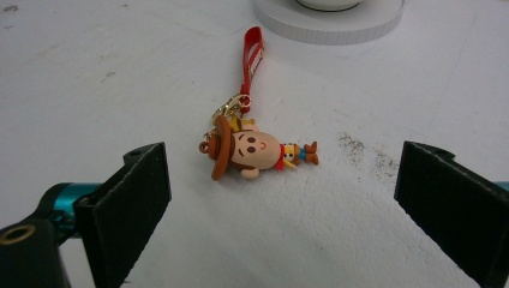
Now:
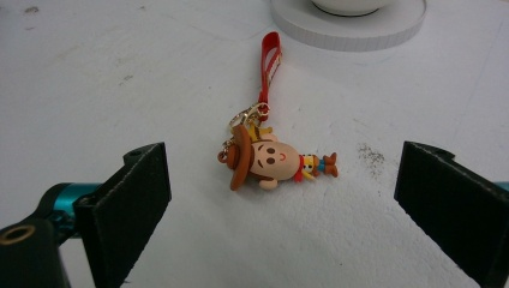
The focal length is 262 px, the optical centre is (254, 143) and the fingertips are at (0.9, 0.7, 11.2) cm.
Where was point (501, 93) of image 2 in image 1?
[474, 82]
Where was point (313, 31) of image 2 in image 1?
[295, 26]
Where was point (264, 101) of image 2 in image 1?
[246, 93]
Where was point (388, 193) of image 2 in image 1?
[368, 180]
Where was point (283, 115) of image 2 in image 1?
[266, 107]
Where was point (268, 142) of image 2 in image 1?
[249, 131]
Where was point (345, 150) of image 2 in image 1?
[325, 139]
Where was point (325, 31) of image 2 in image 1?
[307, 26]
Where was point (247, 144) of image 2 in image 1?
[228, 134]
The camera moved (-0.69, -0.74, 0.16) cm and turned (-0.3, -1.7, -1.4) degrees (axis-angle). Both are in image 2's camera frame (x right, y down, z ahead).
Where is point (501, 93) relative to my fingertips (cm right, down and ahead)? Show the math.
Same point in image 1: (474, 82)
Lens distortion: small, but there's too little parallax to triangulate reliably
Depth ≈ 21.0 cm
Right of the camera ≈ 20.0 cm
Down from the camera ≈ -4.1 cm
Offset = (right, down, depth) − fingertips = (20.0, -4.1, 21.0) − (0.9, 0.7, 11.2) = (19.1, -4.8, 9.8) cm
Between the fingers? no
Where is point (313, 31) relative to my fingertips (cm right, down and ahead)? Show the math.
Same point in image 1: (295, 26)
Lens distortion: small
Without the rotation = (295, 26) rotated by (0.3, 1.7, 1.4) degrees = (306, 25)
Parallax in x = 306 − 313 = -7 px, too small to triangulate
Depth ≈ 25.4 cm
Right of the camera = (x − centre x) × depth ÷ focal length = (313 − 254) × 25.4 ÷ 262 = 5.7 cm
Down from the camera = (y − centre y) × depth ÷ focal length = (31 − 143) × 25.4 ÷ 262 = -10.9 cm
Offset = (right, down, depth) − fingertips = (5.7, -10.9, 25.4) − (0.9, 0.7, 11.2) = (4.8, -11.6, 14.2) cm
Between the fingers? no
